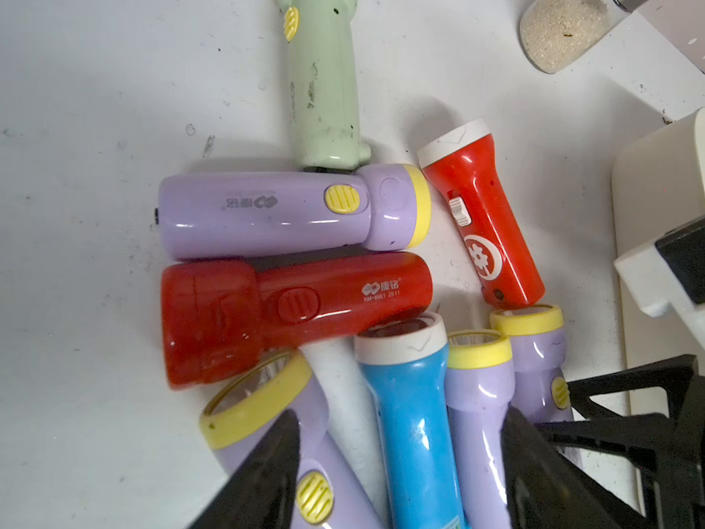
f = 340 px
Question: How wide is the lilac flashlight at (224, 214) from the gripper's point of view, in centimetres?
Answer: 3.4cm

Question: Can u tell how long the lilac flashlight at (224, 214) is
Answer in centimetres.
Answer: 11.8cm

